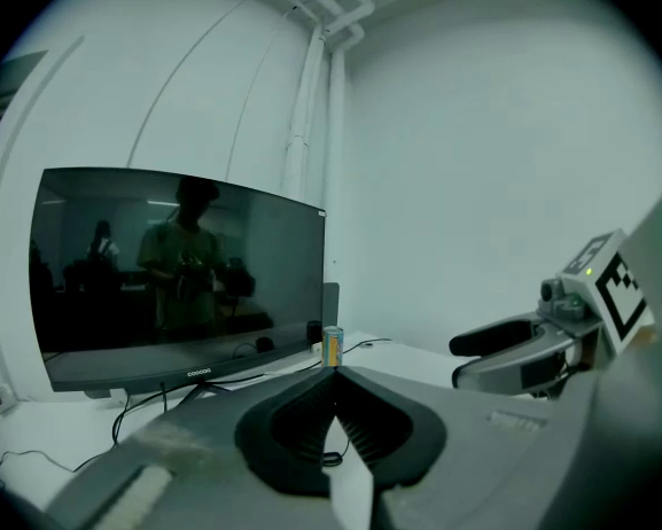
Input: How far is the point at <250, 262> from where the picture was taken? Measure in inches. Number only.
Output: 12.5
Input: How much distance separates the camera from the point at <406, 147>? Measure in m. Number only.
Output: 0.720
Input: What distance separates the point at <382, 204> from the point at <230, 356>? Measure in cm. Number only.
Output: 82.6
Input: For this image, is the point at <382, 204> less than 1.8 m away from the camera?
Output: Yep.
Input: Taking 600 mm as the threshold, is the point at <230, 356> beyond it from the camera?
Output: Nope.
